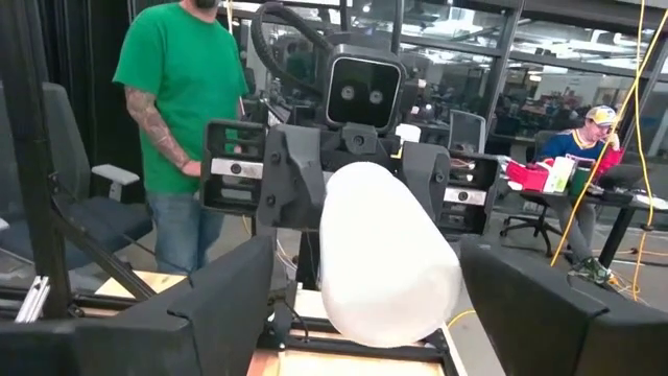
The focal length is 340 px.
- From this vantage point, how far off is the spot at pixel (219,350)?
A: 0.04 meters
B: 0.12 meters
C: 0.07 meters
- C
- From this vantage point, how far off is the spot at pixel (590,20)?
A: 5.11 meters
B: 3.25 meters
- B
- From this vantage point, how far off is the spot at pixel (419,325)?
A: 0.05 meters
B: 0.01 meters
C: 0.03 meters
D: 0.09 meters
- D
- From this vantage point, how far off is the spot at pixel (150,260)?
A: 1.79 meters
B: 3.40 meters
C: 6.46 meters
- A
